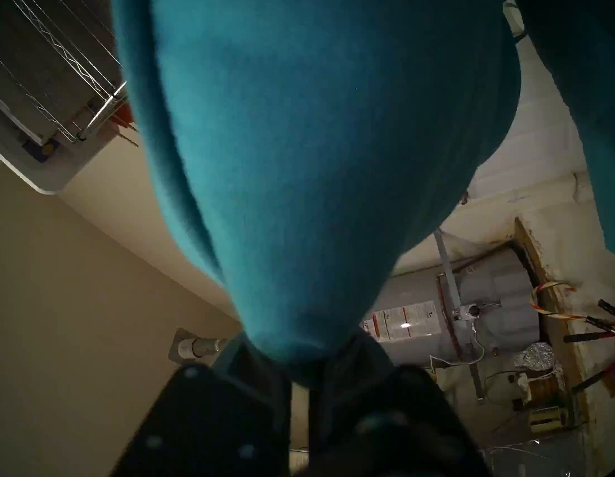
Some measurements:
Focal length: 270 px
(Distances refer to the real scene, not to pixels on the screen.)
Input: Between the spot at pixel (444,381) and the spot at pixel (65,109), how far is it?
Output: roughly 2.25 meters
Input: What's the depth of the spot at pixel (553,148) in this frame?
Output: roughly 1.16 meters
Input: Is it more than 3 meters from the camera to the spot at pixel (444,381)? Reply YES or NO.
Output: NO
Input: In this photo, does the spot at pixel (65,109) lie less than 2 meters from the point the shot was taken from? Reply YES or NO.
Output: YES
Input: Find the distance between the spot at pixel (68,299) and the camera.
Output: roughly 1.56 meters
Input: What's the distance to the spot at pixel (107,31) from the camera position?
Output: roughly 0.70 meters
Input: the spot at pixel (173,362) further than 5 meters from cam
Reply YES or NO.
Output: NO
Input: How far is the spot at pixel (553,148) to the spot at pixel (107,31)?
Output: roughly 1.92 meters
